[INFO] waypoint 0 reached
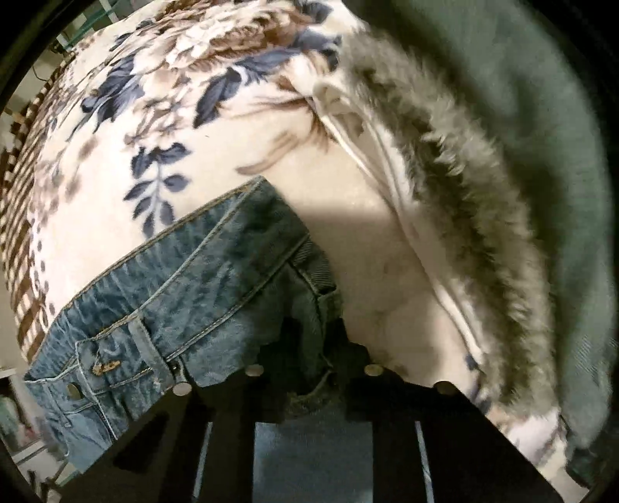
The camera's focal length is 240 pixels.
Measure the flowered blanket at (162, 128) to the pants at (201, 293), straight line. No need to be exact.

Approx. 146 millimeters

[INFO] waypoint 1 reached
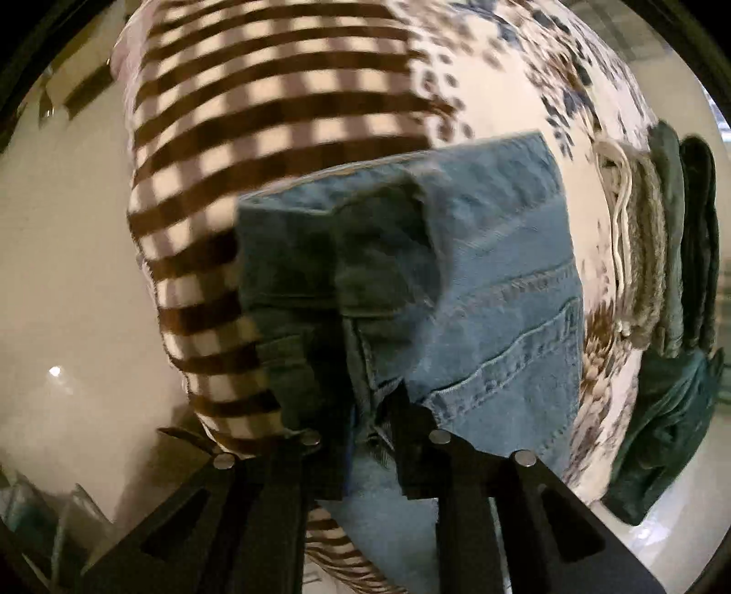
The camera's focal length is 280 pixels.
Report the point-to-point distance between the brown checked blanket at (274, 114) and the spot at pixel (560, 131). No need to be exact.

Approx. 265 millimeters

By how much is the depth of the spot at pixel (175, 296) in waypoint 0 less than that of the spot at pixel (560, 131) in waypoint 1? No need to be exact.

57 millimeters

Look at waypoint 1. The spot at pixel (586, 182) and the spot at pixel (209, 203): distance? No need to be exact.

Approx. 345 millimeters

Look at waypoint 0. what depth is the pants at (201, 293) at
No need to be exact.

Approx. 132 millimeters

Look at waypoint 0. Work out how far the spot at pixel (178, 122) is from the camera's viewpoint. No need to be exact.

Approx. 150 millimeters

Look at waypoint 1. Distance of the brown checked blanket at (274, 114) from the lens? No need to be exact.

Approx. 106 millimeters

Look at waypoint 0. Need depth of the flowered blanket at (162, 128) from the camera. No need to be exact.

Approx. 148 millimeters

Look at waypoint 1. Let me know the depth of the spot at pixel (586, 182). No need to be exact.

Approx. 214 millimeters

